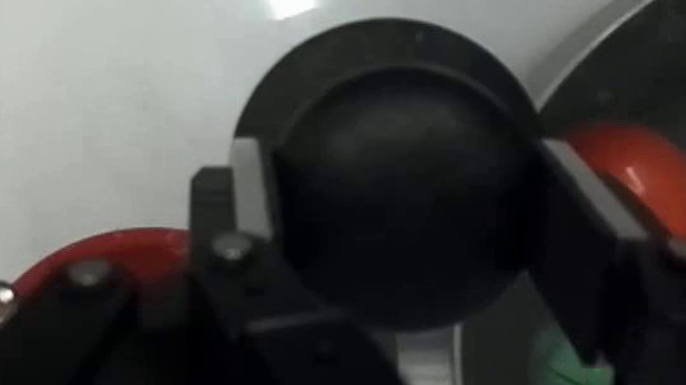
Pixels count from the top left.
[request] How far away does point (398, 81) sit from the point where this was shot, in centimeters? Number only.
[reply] 16.0
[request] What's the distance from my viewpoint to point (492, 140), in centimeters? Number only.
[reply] 16.0
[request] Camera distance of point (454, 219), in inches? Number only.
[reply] 6.3
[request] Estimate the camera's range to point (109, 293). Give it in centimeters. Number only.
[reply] 11.2
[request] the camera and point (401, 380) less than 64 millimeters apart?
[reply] No.
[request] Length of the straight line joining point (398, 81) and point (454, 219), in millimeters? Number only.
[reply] 25
